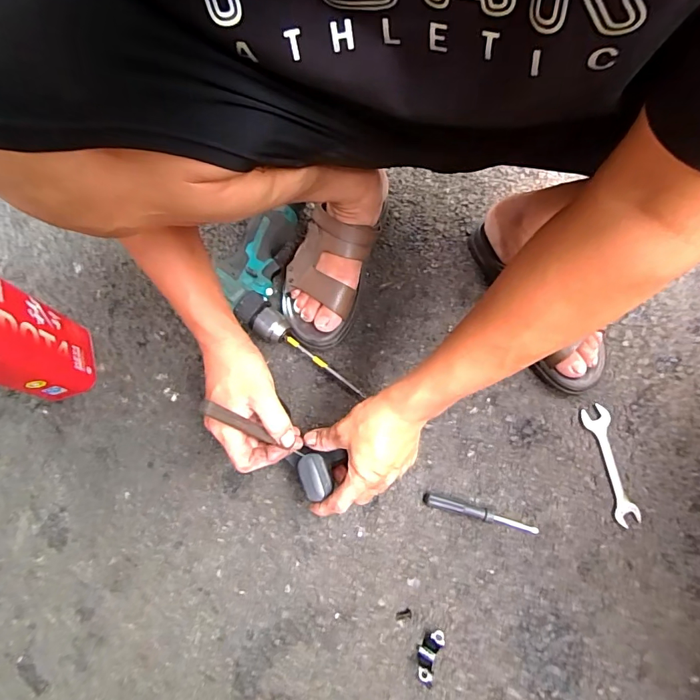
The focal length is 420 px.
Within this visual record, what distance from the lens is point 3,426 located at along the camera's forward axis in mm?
522

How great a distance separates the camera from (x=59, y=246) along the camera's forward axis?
604 millimetres

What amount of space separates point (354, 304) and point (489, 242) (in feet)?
0.658

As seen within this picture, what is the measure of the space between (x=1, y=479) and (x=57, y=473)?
0.070 m

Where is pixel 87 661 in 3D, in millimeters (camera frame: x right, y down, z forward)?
(-281, 334, 449)

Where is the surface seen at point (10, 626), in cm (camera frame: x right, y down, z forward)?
(-36.9, 30.0, 45.6)

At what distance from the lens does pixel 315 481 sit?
43.7 cm

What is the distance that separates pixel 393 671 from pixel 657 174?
501mm

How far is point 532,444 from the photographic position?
51.6 centimetres

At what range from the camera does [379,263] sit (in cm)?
59.4

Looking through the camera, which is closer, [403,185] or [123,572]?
[123,572]

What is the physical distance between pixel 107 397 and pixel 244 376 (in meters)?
0.263

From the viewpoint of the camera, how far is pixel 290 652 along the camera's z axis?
17.78 inches

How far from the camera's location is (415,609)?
464 mm

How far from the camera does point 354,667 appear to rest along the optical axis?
44.8 centimetres

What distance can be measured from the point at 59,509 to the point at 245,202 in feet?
1.469

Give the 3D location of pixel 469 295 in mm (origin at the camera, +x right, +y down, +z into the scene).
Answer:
(166, -75, 579)

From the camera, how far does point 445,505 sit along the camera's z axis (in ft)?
1.588

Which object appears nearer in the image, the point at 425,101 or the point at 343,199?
the point at 425,101

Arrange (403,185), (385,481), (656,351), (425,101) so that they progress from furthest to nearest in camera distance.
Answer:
1. (403,185)
2. (656,351)
3. (385,481)
4. (425,101)

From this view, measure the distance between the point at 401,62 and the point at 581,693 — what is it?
1.945ft

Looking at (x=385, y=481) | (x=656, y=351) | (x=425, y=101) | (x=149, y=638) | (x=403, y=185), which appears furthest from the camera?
(x=403, y=185)

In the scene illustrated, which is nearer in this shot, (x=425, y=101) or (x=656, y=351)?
(x=425, y=101)
